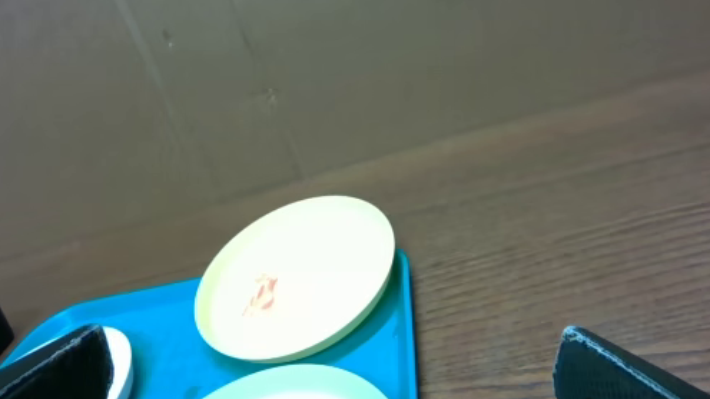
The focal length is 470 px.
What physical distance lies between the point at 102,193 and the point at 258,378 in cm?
50.8

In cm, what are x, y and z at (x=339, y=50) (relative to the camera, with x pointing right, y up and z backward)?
(-1.9, 18.7, -57.5)

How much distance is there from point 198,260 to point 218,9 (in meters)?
0.309

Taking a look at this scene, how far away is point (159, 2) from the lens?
55.7cm

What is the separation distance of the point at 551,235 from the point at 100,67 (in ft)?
1.912

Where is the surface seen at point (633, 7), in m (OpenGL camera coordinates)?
(0.318, 0.220, -0.537)

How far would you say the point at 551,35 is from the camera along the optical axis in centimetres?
55.5

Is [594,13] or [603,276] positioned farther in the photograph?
[594,13]

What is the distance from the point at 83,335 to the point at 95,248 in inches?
26.96

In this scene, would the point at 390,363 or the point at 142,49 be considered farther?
the point at 142,49

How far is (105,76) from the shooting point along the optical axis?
0.604 meters

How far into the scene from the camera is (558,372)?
9.8cm

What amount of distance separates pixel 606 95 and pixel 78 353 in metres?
0.632

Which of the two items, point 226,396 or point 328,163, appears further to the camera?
point 328,163

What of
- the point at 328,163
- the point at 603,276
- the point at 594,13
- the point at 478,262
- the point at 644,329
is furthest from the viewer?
the point at 328,163

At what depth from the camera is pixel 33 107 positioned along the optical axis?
63.1 cm

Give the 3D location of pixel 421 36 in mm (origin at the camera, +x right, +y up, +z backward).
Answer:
(80, 199, -563)

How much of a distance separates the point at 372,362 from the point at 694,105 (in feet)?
1.438

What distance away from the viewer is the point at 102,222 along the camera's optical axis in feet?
2.351

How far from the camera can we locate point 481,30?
0.557 m

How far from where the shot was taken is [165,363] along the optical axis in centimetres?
39.4

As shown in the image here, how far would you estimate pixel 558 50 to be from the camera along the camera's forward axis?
1.849ft

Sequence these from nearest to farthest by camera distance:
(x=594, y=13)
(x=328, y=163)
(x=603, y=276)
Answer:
1. (x=603, y=276)
2. (x=594, y=13)
3. (x=328, y=163)
